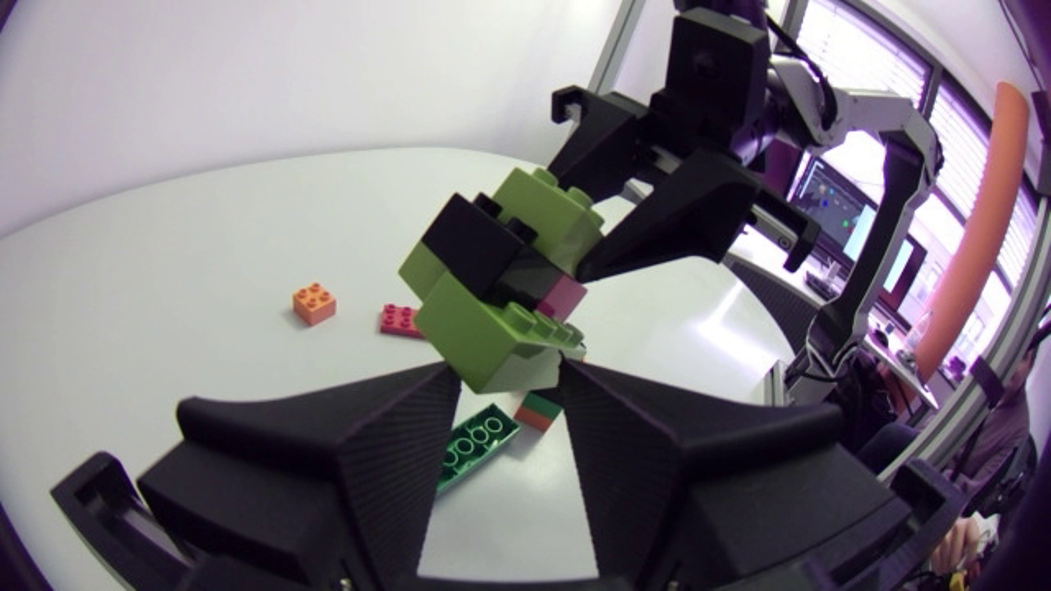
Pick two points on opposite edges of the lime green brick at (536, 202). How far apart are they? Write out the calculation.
Actual span: about 3.6 cm
Opposite edges: (507, 179), (592, 246)
Span in pixels = sqrt((592 - 507)^2 + (246 - 179)^2) = 108 px
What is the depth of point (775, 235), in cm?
13.5
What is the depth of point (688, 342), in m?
0.494
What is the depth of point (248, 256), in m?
0.348
